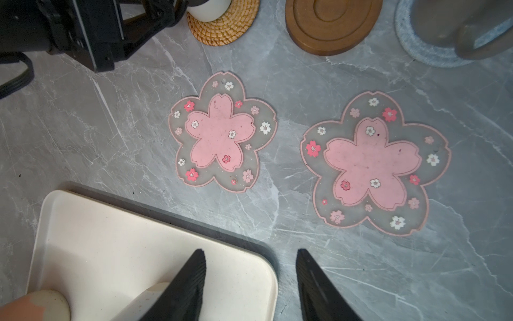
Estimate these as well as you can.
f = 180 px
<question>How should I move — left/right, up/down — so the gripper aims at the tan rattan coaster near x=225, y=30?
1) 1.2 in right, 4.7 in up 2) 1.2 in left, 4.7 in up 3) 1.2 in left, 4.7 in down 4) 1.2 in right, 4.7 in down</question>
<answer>2</answer>
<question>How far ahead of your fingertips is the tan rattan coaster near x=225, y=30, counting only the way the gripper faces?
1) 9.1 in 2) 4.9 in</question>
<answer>1</answer>
